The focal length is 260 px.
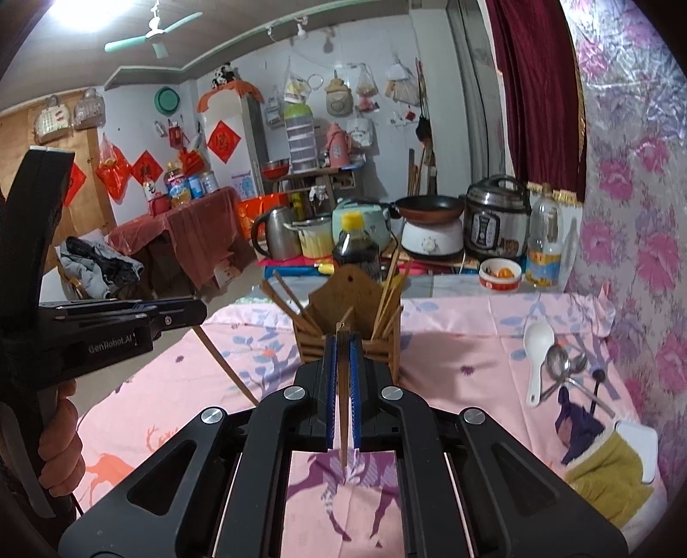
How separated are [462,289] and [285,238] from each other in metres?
0.723

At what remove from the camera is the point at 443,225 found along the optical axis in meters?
0.814

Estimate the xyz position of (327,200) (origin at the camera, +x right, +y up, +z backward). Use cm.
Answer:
(-13.0, 59.0, -206.4)

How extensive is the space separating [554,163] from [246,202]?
6.832 feet

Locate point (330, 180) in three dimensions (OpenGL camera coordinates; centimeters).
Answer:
(-10.6, 75.7, -203.4)

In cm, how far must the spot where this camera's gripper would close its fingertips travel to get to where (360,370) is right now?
3.4

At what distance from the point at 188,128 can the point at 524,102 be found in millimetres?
3185

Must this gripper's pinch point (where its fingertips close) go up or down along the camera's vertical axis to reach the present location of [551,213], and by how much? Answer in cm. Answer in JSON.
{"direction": "up", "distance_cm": 19.9}

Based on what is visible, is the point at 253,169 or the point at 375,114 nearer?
the point at 375,114

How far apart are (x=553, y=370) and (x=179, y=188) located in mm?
2085

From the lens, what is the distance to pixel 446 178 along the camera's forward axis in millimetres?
2016

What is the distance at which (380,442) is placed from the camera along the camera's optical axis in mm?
66

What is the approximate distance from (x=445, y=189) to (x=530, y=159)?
4.547ft

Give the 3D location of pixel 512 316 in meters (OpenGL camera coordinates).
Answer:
(0.374, -0.093, -0.496)

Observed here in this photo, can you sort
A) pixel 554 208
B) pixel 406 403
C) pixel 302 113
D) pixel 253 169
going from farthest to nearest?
pixel 253 169
pixel 302 113
pixel 554 208
pixel 406 403

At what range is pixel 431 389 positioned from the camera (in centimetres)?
36.9

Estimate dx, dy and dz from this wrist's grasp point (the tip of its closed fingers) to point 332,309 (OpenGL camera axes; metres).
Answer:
(-0.018, -0.019, -0.280)

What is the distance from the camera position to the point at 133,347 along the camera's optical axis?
3.69 inches

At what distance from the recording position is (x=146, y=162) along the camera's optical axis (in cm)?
195.6

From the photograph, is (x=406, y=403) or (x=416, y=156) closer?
(x=406, y=403)

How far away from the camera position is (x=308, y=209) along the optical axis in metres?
2.180

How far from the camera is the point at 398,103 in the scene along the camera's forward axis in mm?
1939

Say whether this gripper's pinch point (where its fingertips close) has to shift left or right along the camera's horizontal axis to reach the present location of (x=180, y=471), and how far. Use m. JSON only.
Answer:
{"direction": "left", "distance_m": 0.048}

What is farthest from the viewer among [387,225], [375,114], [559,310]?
[375,114]

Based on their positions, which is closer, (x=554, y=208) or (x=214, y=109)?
(x=554, y=208)

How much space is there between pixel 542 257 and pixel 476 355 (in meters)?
0.353

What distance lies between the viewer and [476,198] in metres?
0.802
